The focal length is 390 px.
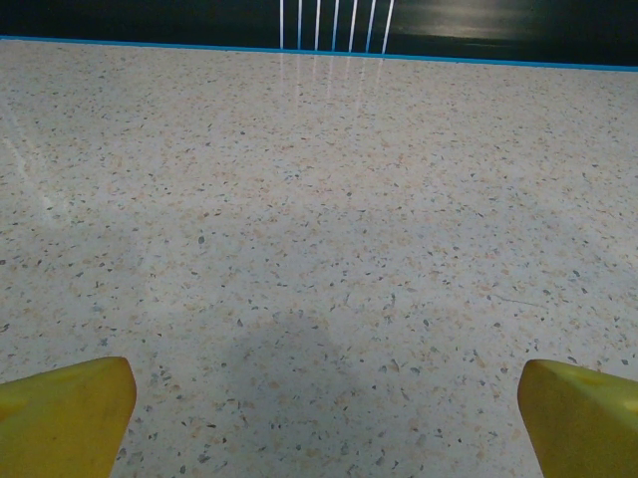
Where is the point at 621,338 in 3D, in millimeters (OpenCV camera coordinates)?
(151, 50, 191)

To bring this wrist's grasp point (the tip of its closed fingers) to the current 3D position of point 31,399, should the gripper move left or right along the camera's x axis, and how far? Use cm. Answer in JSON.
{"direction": "left", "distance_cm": 5.4}

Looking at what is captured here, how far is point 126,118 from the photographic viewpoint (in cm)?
29.2

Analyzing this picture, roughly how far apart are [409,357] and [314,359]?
0.043 metres

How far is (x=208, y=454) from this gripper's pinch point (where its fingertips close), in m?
0.083

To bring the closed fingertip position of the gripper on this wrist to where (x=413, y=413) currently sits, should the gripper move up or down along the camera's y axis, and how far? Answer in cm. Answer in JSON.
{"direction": "down", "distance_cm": 3.9}

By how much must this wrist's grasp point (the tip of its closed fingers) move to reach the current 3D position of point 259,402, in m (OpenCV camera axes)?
(-0.026, 0.034, 0.066)

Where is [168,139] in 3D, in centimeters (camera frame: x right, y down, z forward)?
(-10.8, -7.1, 27.7)

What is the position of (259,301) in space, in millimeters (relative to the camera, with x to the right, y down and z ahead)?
(-29, 31, 192)

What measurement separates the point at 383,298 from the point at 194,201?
127 mm

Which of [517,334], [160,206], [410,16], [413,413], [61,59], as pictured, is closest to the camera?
[413,413]

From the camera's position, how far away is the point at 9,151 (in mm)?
257

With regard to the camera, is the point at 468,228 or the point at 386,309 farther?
the point at 468,228

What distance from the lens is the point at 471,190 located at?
26.0 cm

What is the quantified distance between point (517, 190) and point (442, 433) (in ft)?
0.582

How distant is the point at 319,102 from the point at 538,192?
18.3 cm

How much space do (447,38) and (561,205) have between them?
265 mm

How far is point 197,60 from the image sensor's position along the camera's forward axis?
0.366 m

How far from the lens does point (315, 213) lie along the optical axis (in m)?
0.236

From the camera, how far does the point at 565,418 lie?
7.6 cm

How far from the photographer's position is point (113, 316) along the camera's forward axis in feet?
0.594

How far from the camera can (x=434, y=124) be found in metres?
0.314

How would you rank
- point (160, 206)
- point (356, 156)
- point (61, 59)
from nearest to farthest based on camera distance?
point (160, 206)
point (356, 156)
point (61, 59)

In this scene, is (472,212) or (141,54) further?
(141,54)

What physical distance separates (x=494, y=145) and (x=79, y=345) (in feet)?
0.981

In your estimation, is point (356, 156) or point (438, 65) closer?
point (356, 156)

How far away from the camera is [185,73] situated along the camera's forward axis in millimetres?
346
